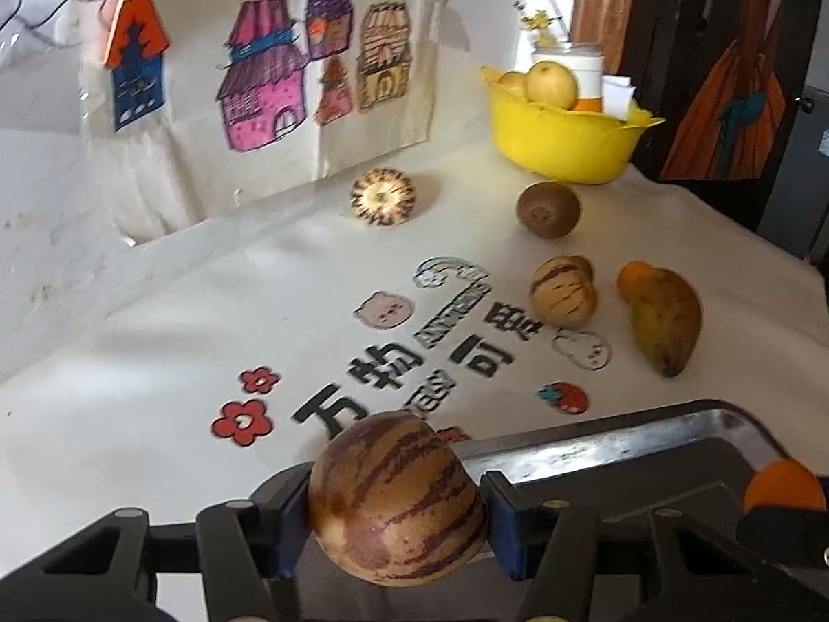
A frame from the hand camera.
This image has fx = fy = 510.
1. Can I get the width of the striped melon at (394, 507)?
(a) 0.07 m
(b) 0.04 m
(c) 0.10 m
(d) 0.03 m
b
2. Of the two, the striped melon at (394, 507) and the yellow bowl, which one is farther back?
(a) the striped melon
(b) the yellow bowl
b
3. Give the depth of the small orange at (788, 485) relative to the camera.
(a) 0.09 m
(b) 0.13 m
b
